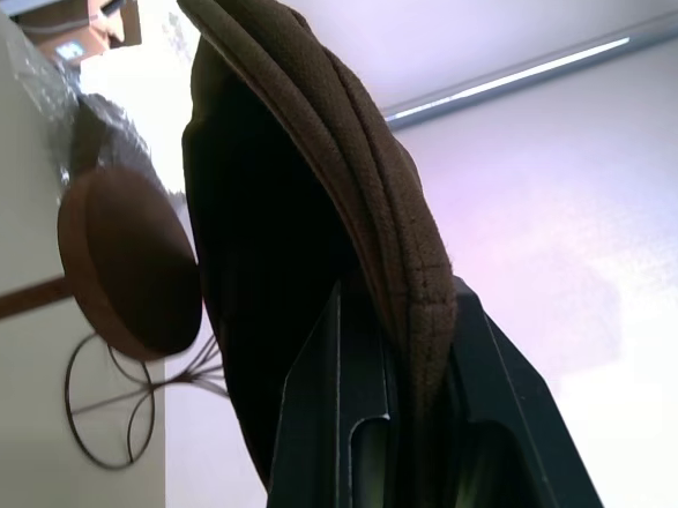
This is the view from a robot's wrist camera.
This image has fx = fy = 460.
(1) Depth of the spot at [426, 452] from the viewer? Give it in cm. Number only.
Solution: 6.5
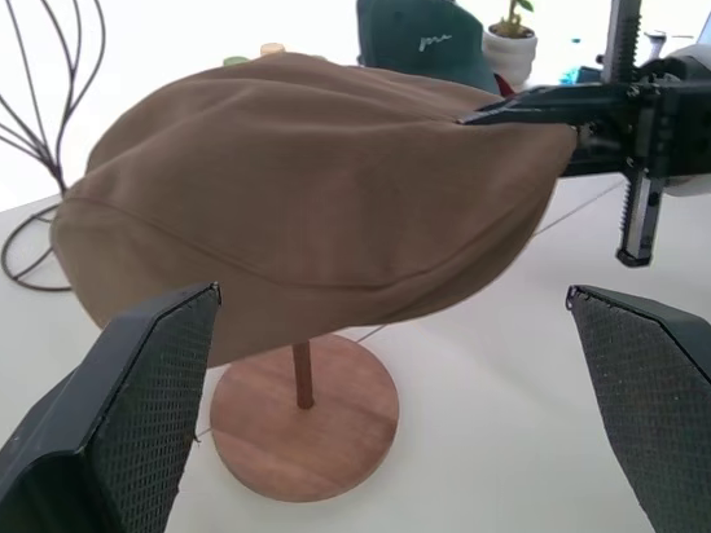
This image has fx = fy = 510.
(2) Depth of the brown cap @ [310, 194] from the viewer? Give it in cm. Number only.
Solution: 18.9
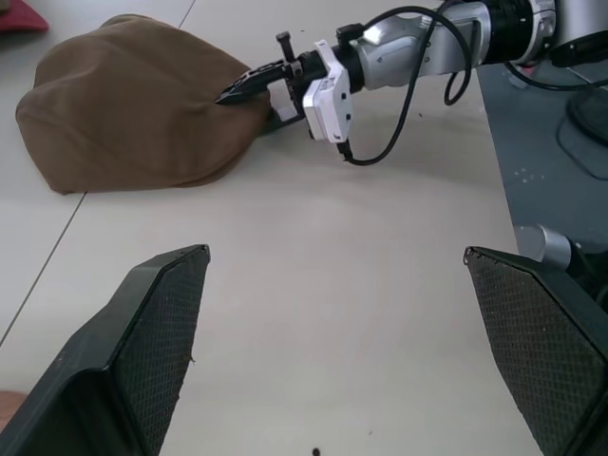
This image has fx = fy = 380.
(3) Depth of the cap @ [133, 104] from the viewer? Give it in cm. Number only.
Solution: 30.4
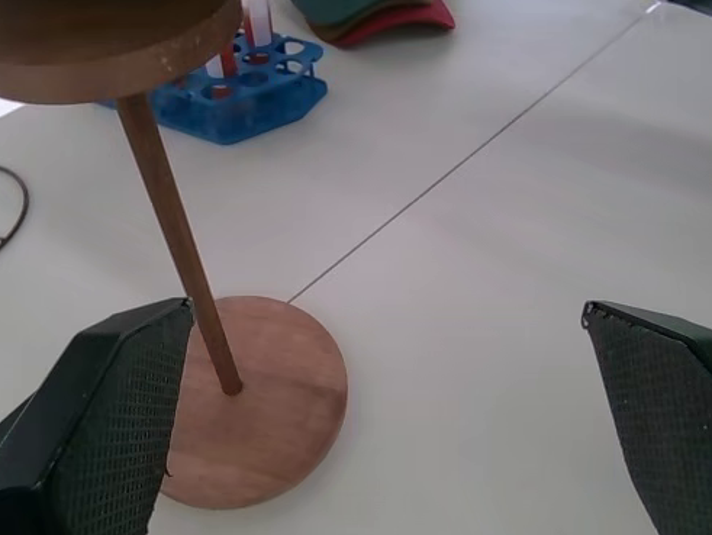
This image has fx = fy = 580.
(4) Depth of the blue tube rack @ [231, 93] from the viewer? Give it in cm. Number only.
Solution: 52.5
